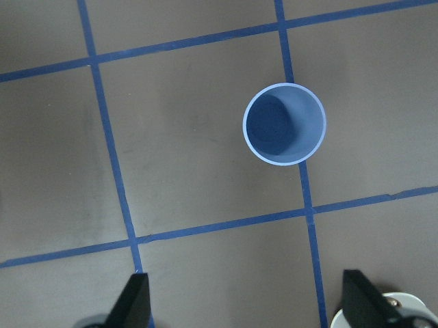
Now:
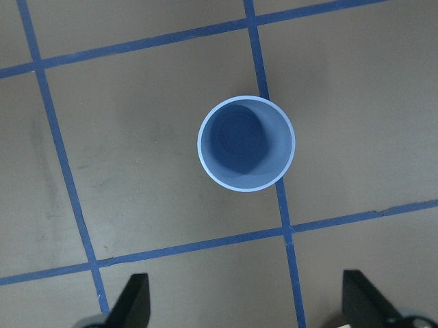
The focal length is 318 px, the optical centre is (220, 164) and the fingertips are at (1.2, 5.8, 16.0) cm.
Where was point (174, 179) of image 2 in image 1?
[209, 163]
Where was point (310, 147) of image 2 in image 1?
[331, 136]
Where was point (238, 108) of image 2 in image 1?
[271, 98]
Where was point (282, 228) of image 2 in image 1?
[304, 209]
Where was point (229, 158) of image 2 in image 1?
[261, 143]
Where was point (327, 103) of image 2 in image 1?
[346, 96]
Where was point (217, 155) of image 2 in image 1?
[251, 140]
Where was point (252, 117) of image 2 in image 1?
[281, 107]
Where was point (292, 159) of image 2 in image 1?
[323, 139]
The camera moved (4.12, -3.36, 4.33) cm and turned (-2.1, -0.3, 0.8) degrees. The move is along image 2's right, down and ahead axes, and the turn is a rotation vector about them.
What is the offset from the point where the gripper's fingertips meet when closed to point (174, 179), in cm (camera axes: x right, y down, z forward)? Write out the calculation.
Match in image 1: (209, 163)
Lens distortion: small
Corrected for the turn = (209, 163) rotated by (2.1, 0.3, -0.8) degrees = (211, 151)
Disparity in x = 211 - 174 = 37 px
Pixels from centre = 211 - 220 = -9 px
Depth = (focal length * move right - pixels from centre * move ahead) / disparity = (318 * 4.12 - (-9) * 4.33) / 37 = (1310.16 - (-38.97)) / 37 = 1349.13 / 37 = 36.5 cm
Right of the camera = (x - centre x) * depth / focal length = (174 - 220) * 36.5 / 318 = -5.3 cm
Down from the camera = (y - centre y) * depth / focal length = (179 - 164) * 36.5 / 318 = 1.7 cm
From the fingertips = (right, down, depth) - fingertips = (-5.3, 1.7, 36.5) - (1.2, 5.8, 16.0) = (-6.5, -4.1, 20.5) cm
Between the fingers? no
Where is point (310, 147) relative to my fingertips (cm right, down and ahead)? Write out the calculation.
Match in image 1: (331, 136)
Lens distortion: small
Corrected for the turn = (331, 136) rotated by (2.1, 0.3, -0.8) degrees = (333, 123)
Disparity in y = 123 - 147 = -24 px
Pixels from centre = 123 - 164 = -41 px
Depth = (focal length * move down - pixels from centre * move ahead) / disparity = (318 * (-3.36) - (-41) * 4.33) / (-24) = (-1068.48 - (-177.53)) / (-24) = -890.95 / (-24) = 37.1 cm
Right of the camera = (x - centre x) * depth / focal length = (310 - 220) * 37.1 / 318 = 10.5 cm
Down from the camera = (y - centre y) * depth / focal length = (147 - 164) * 37.1 / 318 = -2.0 cm
From the fingertips = (right, down, depth) - fingertips = (10.5, -2.0, 37.1) - (1.2, 5.8, 16.0) = (9.3, -7.8, 21.1) cm
Between the fingers? no
